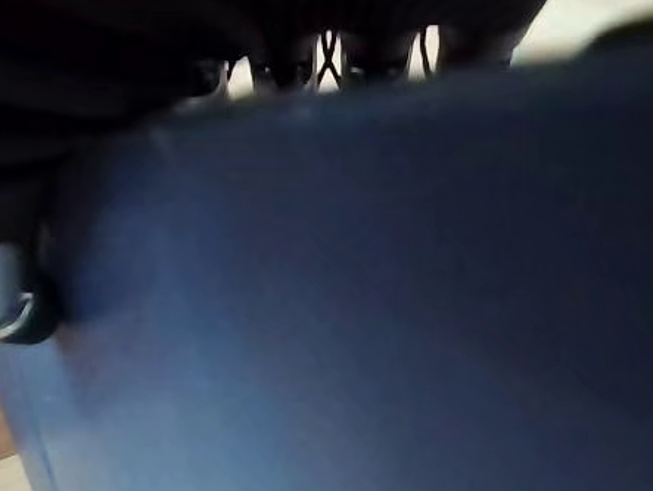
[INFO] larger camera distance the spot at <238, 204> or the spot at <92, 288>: The spot at <92, 288>
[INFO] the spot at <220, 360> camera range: 7.1 centimetres
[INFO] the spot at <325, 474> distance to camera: 6.5 centimetres
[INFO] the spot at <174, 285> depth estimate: 7.2 centimetres
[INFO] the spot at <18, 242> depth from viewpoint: 7.2 centimetres
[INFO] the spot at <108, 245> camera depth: 7.8 centimetres
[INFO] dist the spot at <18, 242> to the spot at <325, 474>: 6.1 centimetres
